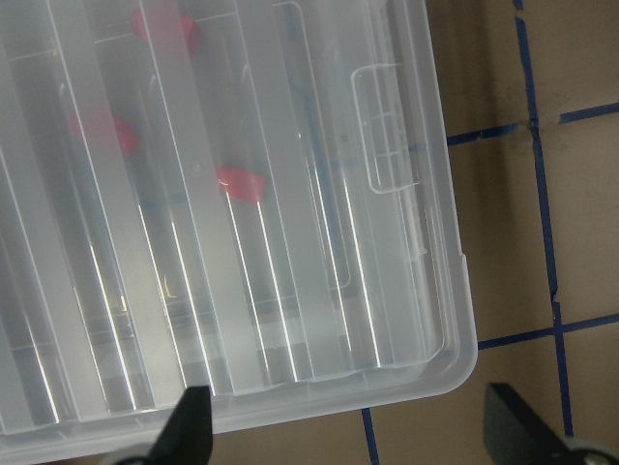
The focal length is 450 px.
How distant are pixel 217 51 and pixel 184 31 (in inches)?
1.37

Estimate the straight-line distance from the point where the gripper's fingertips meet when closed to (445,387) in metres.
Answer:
0.200

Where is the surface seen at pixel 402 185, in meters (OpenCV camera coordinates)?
(0.069, -0.034, 0.351)

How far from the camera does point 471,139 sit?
484 mm

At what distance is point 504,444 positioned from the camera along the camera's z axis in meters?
0.130

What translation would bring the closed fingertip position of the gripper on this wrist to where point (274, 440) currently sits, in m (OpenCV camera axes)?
(-0.060, 0.192, 0.375)

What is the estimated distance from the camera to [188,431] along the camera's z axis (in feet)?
0.394

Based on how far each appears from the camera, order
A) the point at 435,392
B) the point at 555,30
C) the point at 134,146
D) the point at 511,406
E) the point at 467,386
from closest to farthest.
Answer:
1. the point at 511,406
2. the point at 435,392
3. the point at 134,146
4. the point at 555,30
5. the point at 467,386

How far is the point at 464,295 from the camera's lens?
319 millimetres

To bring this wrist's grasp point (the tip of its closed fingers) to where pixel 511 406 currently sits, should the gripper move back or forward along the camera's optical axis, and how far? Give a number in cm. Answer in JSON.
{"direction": "back", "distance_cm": 3.2}

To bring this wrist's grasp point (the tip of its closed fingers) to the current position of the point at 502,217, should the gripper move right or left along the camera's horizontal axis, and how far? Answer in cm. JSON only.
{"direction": "right", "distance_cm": 19.8}

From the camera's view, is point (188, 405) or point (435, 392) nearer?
point (188, 405)

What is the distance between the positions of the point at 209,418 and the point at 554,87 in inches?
19.32

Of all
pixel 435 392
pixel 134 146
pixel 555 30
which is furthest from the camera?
pixel 555 30

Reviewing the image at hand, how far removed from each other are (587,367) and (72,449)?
1.799ft

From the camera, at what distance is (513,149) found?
0.487m

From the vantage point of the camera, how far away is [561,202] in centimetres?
49.7

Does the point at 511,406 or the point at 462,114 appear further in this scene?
the point at 462,114

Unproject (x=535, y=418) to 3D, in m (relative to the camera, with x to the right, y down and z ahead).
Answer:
(0.059, 0.051, 0.120)

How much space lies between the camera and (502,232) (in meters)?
0.501

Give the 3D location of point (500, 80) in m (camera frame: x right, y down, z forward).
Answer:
(0.197, -0.158, 0.475)

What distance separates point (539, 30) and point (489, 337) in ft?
1.119

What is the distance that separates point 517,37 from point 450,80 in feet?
0.272

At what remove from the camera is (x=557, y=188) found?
0.495 meters

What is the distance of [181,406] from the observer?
13.0 cm

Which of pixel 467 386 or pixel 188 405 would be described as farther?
pixel 467 386

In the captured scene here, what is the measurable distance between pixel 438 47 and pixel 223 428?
1.380ft
